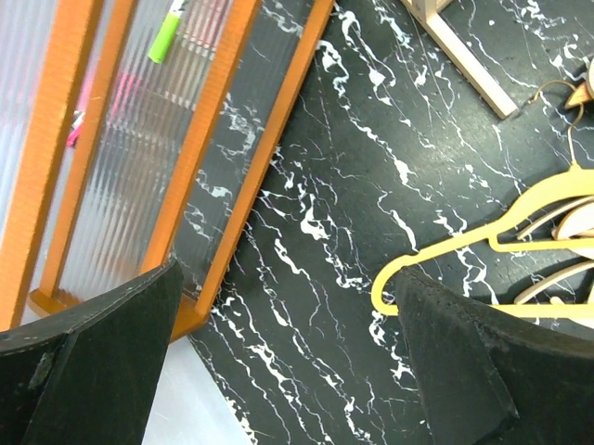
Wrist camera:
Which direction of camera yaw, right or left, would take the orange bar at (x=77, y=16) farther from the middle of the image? right
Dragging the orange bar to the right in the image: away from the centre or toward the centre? toward the centre
